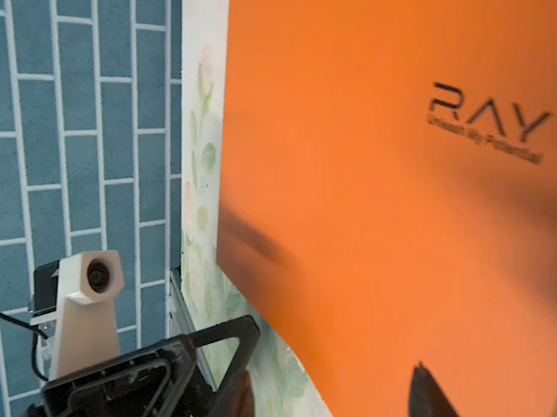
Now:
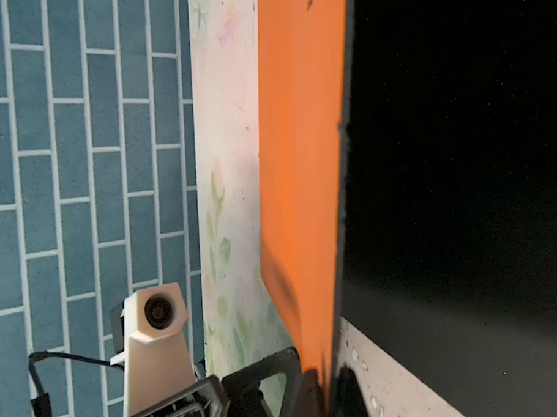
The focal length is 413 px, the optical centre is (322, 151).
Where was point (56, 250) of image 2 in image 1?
[14, 133]
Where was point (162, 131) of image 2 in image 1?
[144, 8]
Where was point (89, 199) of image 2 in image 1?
[54, 78]
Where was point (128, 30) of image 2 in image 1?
out of view
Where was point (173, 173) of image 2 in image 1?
[156, 61]
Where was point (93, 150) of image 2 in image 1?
[58, 19]
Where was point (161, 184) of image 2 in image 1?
[141, 72]
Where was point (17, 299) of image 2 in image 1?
out of view
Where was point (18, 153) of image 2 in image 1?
out of view
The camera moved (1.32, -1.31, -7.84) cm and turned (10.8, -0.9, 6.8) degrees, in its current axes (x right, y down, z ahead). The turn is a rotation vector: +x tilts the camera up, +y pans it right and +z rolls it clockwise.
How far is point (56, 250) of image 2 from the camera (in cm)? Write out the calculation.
Same point in image 1: (14, 133)
Lens distortion: small, but non-square pixels can throw off triangulation
Estimated depth ≈ 54.7 cm
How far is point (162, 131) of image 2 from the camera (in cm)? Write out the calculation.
Same point in image 1: (144, 8)
Lens distortion: small, but non-square pixels can throw off triangulation
Estimated depth ≈ 60.8 cm
